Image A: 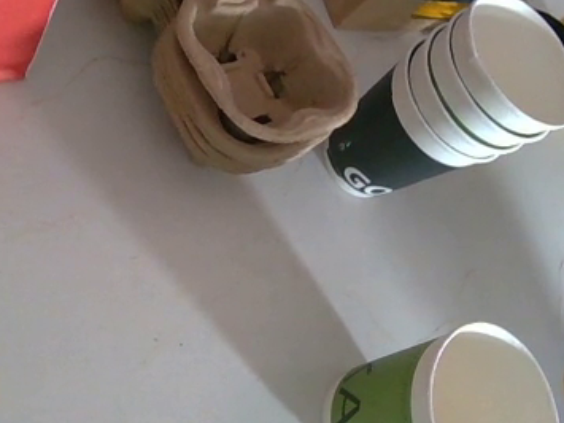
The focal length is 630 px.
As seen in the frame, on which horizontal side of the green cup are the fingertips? left
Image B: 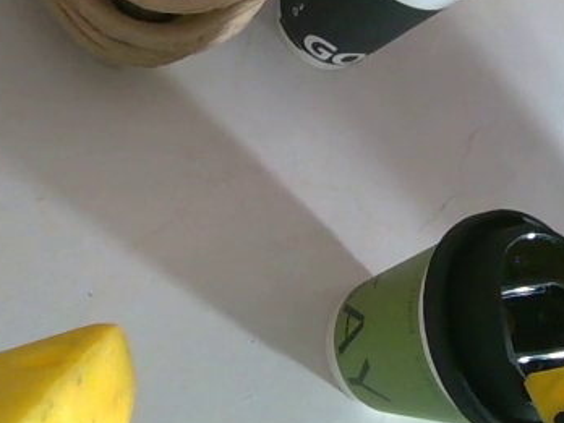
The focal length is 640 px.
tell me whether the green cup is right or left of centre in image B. right
